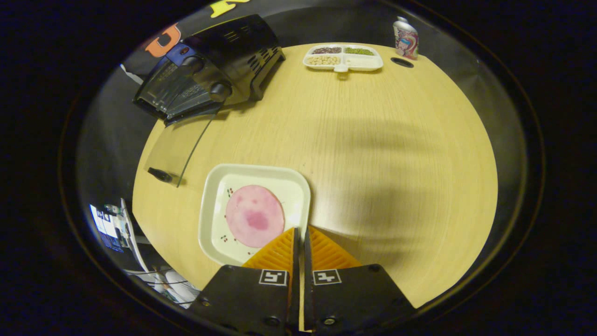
[INFO] point (347, 223) camera distance: 13.6 cm.
[INFO] point (273, 211) distance from viewpoint: 15.4 cm.
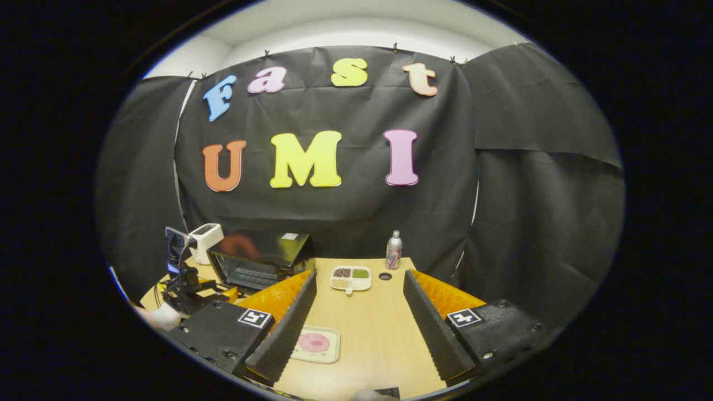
[INFO] point (415, 250) camera distance: 89.0 cm.
[INFO] point (264, 285) distance from viewpoint: 52.1 cm.
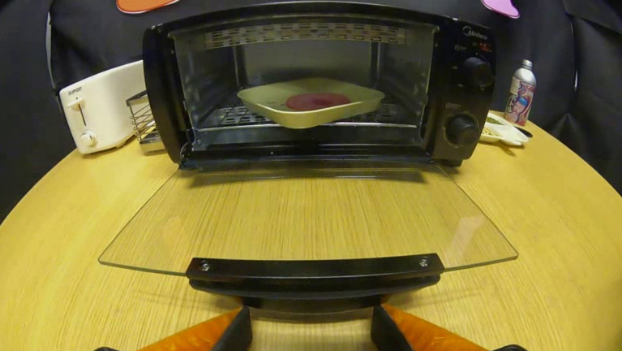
[INFO] point (331, 201) camera distance: 23.1 cm.
[INFO] point (191, 50) distance from viewpoint: 22.7 cm.
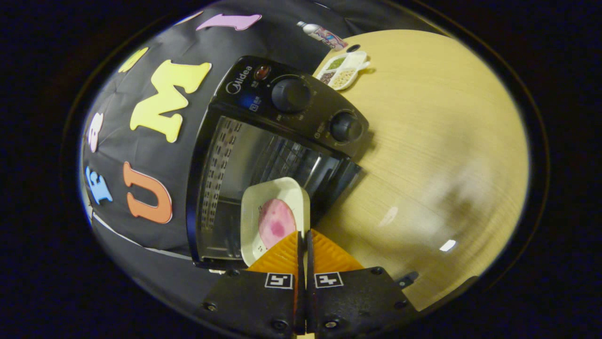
[INFO] point (276, 116) camera distance: 12.2 cm.
[INFO] point (227, 92) distance from viewpoint: 9.2 cm.
